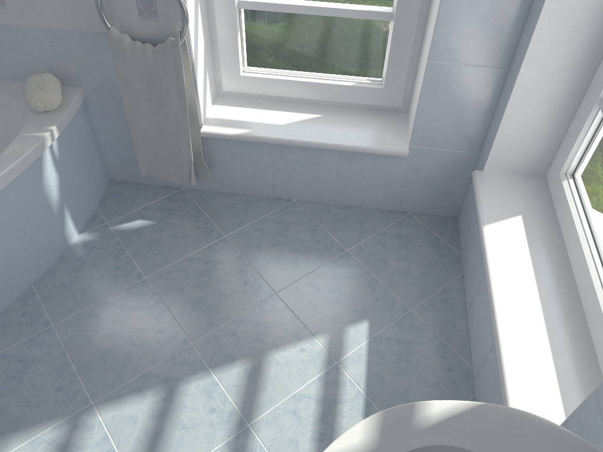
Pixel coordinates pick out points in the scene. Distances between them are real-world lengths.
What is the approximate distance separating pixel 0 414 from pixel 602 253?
172 cm

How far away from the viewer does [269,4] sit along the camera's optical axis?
5.82ft

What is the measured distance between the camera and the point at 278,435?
58.8 inches

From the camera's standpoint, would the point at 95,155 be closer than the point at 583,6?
No

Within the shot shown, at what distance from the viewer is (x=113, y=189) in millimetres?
2171

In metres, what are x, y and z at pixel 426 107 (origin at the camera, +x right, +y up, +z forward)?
(0.42, 0.40, 1.76)

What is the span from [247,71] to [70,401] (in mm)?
1281

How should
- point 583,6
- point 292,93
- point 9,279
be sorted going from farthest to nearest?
point 292,93
point 9,279
point 583,6

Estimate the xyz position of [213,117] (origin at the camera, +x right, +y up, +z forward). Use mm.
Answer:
(-332, 410, 1970)

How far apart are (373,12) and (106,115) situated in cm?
104

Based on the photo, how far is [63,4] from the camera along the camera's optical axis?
5.44ft

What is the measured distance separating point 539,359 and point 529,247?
0.38 metres

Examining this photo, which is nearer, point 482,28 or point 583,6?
point 583,6

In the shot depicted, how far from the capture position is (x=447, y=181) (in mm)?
1975

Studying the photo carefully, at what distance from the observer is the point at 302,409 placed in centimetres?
155

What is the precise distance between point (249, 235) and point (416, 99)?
0.79 m

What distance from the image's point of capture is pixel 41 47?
5.85 ft

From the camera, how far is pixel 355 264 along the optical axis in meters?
1.93

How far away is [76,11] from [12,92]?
0.42m

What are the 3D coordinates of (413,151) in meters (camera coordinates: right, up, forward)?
(0.41, 0.27, 1.89)

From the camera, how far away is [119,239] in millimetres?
1988

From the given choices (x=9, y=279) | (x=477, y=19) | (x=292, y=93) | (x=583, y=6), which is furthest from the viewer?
(x=292, y=93)

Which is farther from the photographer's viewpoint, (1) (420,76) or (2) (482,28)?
(1) (420,76)
